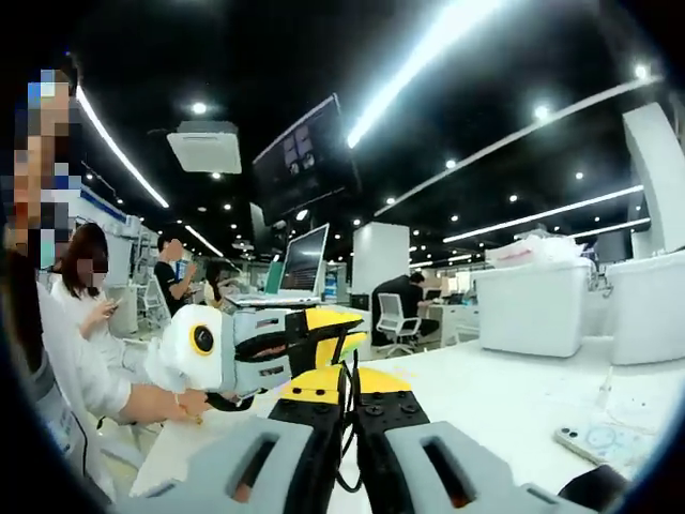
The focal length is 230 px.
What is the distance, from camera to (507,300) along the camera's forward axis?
0.585m

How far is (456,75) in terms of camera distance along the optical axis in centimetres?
157.4

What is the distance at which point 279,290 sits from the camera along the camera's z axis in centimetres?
92.1

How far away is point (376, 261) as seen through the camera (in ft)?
17.196

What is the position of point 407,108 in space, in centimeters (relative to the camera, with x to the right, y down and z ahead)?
(62.2, -175.5, 221.0)

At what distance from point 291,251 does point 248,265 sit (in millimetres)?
5364

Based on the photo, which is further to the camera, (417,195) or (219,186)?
(417,195)

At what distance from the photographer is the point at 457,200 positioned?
4327mm

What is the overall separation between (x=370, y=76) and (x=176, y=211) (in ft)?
17.408

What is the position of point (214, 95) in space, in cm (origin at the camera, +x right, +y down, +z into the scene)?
(-155.0, -178.6, 165.9)

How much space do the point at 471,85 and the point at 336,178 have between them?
223.6 cm

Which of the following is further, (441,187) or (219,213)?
(219,213)

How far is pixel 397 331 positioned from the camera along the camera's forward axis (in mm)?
3023

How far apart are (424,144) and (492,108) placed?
3.811 feet

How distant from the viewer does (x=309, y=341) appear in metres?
0.182

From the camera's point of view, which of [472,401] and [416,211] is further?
[416,211]

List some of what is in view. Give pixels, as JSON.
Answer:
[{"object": "phone", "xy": [599, 441]}]

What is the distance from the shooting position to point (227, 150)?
7.306 feet
